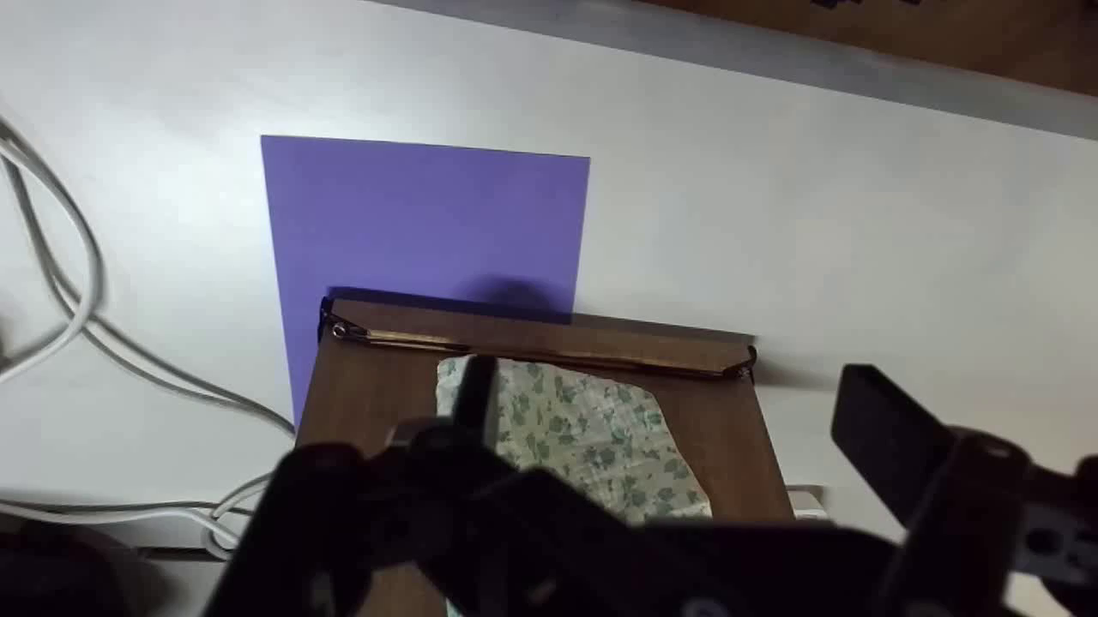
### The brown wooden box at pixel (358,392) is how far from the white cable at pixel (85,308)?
roughly 243 mm

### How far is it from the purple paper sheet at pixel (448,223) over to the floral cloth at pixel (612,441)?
roughly 230 mm

